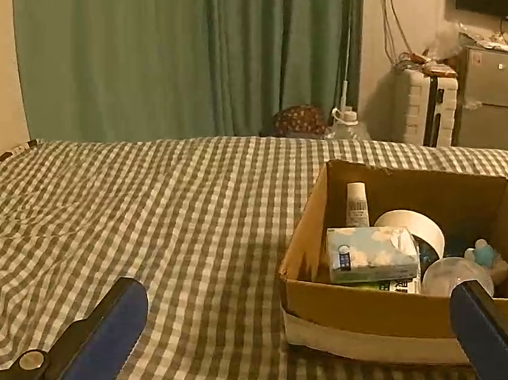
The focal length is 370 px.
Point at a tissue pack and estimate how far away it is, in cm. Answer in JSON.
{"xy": [372, 254], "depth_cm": 28.9}
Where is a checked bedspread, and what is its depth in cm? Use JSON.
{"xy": [191, 247], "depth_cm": 44.5}
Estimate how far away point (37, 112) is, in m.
0.761
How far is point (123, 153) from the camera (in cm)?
66.5
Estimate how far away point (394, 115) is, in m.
2.121
